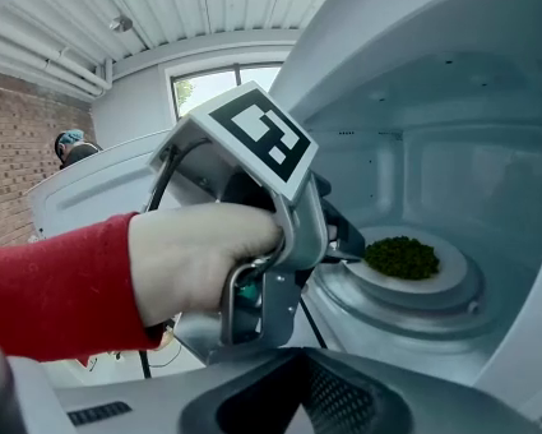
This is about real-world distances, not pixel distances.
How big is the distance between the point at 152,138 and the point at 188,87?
620mm

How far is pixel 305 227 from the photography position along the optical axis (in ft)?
0.371

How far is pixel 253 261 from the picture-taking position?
0.114 metres

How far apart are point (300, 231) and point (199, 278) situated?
0.217 feet

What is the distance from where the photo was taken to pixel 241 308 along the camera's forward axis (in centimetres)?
10.9

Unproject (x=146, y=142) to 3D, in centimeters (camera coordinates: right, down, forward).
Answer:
(-121.7, -74.4, 173.8)

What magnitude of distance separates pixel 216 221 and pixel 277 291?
0.056 metres

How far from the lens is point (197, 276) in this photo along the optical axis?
0.109 metres

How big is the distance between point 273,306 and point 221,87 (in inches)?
89.82

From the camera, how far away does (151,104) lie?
165.4cm

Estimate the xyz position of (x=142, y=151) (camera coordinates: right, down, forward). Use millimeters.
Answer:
(-1261, -664, 1751)

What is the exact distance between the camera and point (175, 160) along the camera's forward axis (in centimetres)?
12.6

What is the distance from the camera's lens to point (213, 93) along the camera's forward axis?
1852 millimetres

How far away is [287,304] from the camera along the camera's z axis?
0.368 ft

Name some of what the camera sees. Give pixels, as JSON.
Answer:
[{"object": "red sleeve", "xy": [46, 287]}]
